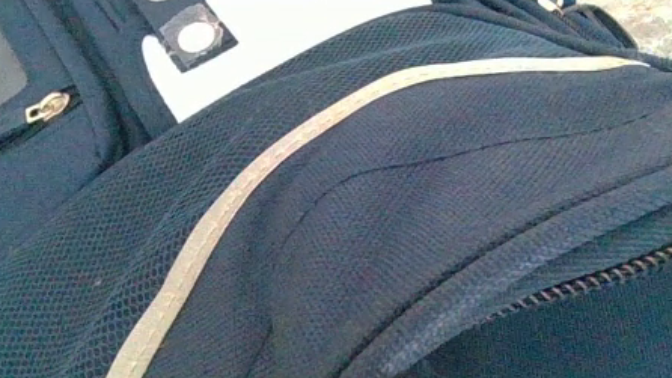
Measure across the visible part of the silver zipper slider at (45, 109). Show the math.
Physical size ≈ 2.0 cm
Edges: (26, 122), (69, 94)
Size in pixels = sqrt((69 - 26)^2 + (122 - 94)^2) = 51 px
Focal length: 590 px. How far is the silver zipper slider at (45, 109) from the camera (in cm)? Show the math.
Distance from the camera = focal length * physical size / size in pixels = 590 * 2.0 / 51 = 23.1 cm
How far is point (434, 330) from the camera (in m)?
0.075
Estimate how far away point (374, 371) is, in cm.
7.4
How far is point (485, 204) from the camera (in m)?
0.093
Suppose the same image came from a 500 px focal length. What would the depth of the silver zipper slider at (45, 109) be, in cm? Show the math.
Distance from the camera = focal length * physical size / size in pixels = 500 * 2.0 / 51 = 19.6 cm
